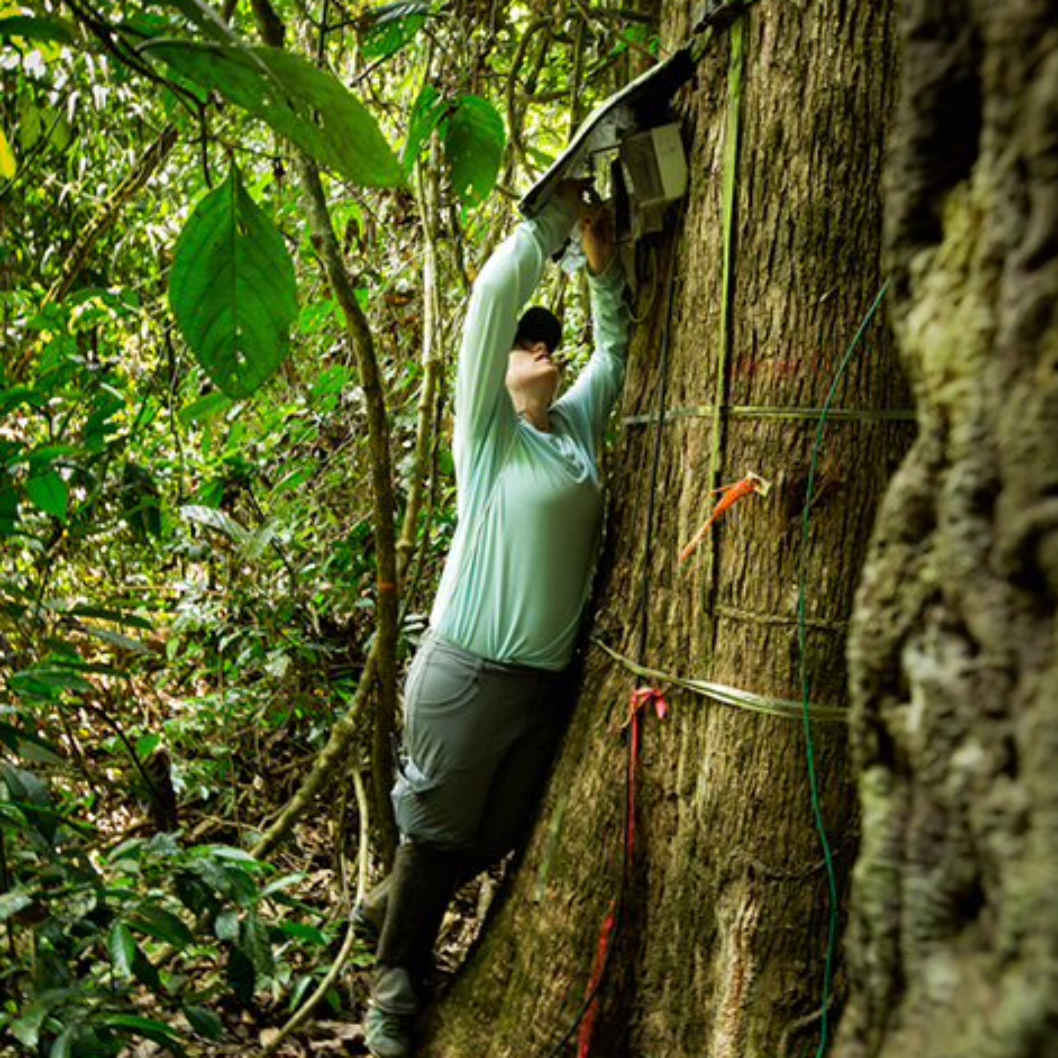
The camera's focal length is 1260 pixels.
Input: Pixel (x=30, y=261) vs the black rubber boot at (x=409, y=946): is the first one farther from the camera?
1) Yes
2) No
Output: 1) Yes
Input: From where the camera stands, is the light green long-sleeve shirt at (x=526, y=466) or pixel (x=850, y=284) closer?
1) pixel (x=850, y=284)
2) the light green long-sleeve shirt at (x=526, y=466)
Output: 1) pixel (x=850, y=284)
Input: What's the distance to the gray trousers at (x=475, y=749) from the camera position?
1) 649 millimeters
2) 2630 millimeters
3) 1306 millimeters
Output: 2) 2630 millimeters
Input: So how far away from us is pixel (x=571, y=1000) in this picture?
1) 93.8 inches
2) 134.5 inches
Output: 1) 93.8 inches
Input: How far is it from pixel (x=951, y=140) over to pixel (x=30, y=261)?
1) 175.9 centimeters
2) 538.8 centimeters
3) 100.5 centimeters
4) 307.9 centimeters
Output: 4) 307.9 centimeters
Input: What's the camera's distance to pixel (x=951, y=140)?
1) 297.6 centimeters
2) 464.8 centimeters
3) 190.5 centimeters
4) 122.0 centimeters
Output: 4) 122.0 centimeters
